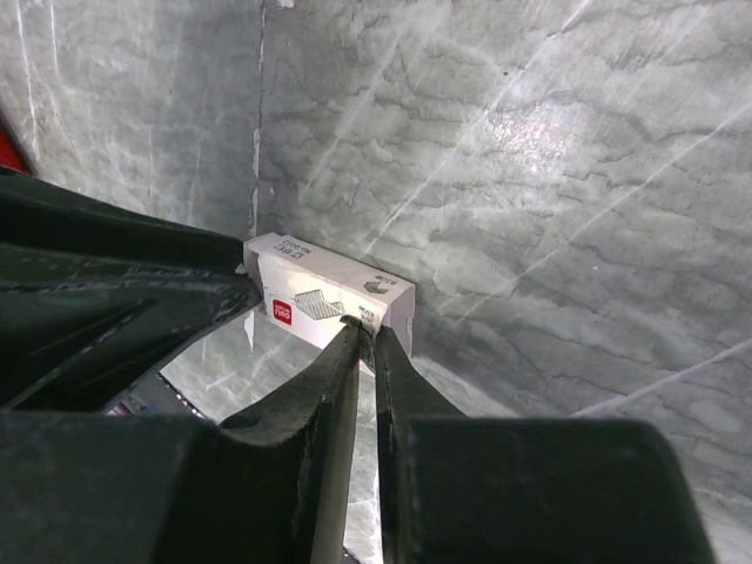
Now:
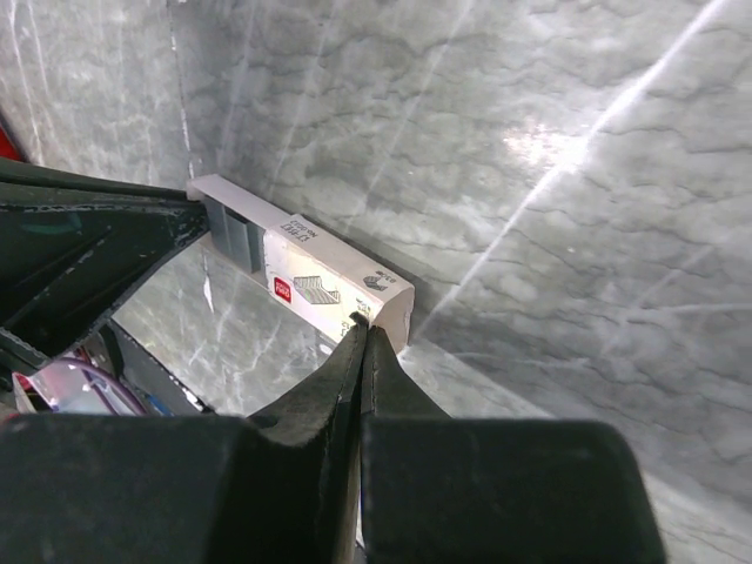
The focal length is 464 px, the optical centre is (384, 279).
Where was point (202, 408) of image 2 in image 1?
hidden
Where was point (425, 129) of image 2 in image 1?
[632, 226]
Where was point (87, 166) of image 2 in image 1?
[102, 165]
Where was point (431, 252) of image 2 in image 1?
[594, 355]
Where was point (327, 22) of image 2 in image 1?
[514, 75]
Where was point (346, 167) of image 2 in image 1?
[494, 242]
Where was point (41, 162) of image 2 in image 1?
[36, 148]
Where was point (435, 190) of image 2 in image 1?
[623, 294]
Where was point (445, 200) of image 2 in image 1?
[635, 307]
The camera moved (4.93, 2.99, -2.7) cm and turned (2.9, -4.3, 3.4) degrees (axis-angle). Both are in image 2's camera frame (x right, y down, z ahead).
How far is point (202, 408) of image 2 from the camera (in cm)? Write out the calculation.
Match in image 1: hidden, so can't triangulate
Depth ≈ 33.2 cm
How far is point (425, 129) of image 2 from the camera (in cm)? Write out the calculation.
Match in image 1: (632, 226)
Lens distortion: small
With the camera's turn undone = (632, 226) rotated by (-2.9, 4.3, -3.4) degrees = (674, 232)
Parallax in x = 674 - 425 = 249 px
Pixels from centre = 674 - 384 = 290 px
Depth = (focal length × move right - pixels from centre × move ahead) / parallax = (464 × 4.93 - 290 × (-2.7)) / 249 = (2287.52 - (-783)) / 249 = 3070.52 / 249 = 12.3 cm
